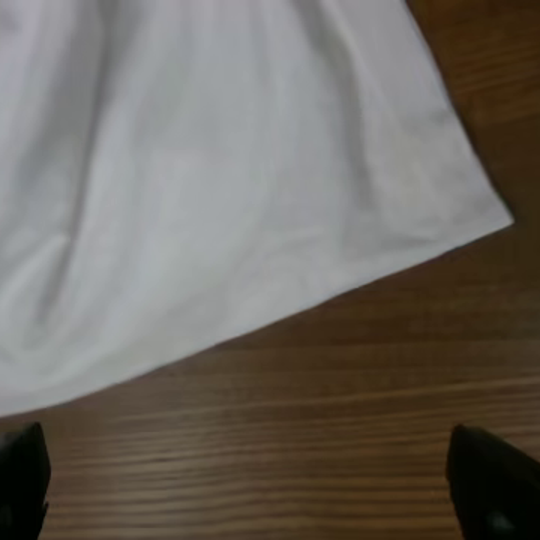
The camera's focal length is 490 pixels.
Distance from the fingertips to the white garment at (98, 179): 201 mm.
